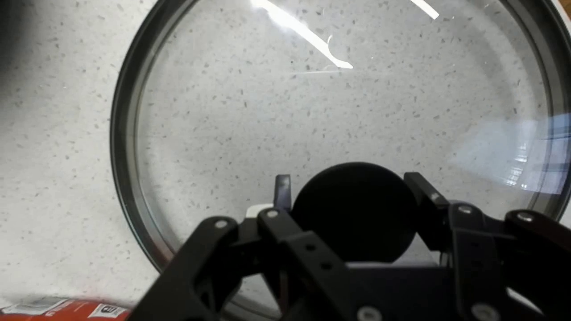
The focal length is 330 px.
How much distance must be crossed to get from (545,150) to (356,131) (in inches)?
4.96

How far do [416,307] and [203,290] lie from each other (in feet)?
0.189

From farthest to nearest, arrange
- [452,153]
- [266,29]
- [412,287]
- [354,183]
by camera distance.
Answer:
[452,153] > [266,29] > [354,183] > [412,287]

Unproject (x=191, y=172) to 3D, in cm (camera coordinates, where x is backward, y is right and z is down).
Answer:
(-23.1, -6.9, 1.1)

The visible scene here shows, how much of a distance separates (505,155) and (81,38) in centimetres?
28.3

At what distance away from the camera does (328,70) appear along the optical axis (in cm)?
20.3

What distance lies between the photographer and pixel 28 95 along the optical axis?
0.215m

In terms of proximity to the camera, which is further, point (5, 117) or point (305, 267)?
point (5, 117)

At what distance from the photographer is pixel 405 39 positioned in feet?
0.639

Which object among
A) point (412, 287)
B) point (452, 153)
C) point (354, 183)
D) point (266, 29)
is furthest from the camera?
point (452, 153)

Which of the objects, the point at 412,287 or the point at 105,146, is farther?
the point at 105,146

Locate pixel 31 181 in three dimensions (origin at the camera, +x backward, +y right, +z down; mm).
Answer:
(-238, -188, 18)

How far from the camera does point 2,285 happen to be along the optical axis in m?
0.273

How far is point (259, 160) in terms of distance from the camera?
0.226m

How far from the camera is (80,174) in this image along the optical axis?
9.22 inches

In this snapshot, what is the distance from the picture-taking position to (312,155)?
223 millimetres

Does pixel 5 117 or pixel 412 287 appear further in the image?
pixel 5 117

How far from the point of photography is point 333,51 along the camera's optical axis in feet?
0.651

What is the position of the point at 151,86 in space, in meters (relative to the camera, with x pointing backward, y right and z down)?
(-0.210, -0.088, -0.045)

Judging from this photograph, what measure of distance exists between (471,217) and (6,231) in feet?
1.046

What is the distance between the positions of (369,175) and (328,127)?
74 millimetres

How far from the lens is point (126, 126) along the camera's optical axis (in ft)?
0.677
